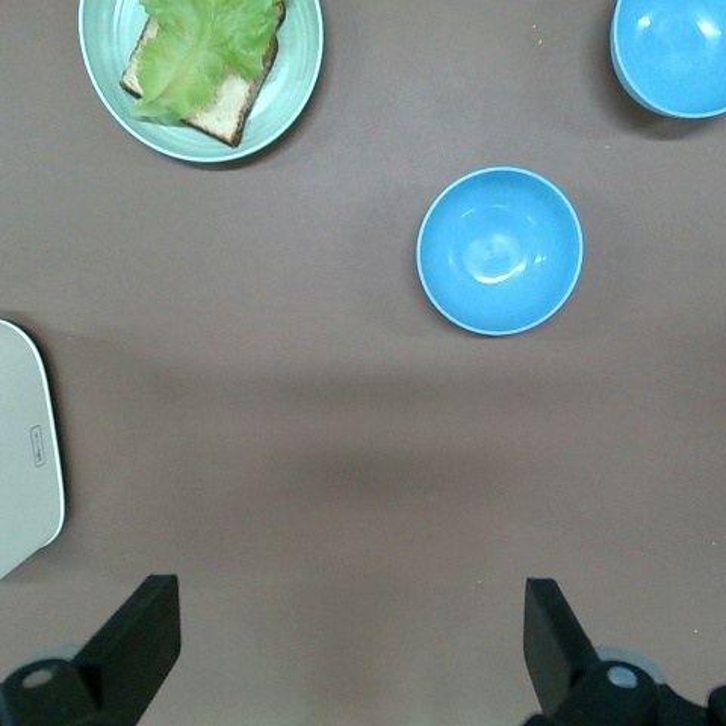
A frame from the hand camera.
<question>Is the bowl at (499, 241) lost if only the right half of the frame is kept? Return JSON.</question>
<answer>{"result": "no"}</answer>
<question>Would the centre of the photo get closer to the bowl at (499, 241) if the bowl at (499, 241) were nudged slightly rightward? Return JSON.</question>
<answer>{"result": "no"}</answer>
